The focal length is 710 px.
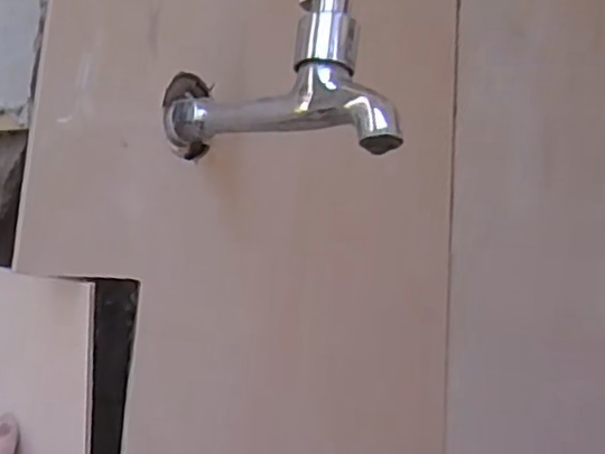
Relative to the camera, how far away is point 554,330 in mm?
653

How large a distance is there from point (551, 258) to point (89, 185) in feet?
1.528

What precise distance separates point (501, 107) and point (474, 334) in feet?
0.696

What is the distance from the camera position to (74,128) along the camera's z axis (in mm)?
299

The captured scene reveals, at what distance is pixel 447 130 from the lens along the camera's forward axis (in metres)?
0.718

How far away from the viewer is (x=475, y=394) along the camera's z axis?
0.690 m

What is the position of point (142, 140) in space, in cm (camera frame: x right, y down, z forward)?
(-7.8, -4.2, 33.6)

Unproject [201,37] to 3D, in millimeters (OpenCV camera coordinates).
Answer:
(-55, -103, 373)

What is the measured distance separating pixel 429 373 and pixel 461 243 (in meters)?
0.125

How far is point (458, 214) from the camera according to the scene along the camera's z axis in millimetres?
708

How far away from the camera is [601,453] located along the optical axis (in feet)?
2.076

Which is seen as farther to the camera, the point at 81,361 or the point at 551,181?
the point at 551,181

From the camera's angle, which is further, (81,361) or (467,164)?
(467,164)

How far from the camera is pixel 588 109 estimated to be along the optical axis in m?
0.644

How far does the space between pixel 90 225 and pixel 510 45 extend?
50.5cm

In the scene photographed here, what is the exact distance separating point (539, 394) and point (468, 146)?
22.7cm

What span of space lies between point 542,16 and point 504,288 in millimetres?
251

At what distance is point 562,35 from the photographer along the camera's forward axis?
2.162 ft

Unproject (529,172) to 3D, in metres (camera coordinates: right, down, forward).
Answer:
(0.201, -0.052, 0.674)

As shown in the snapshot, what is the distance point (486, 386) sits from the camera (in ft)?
2.245
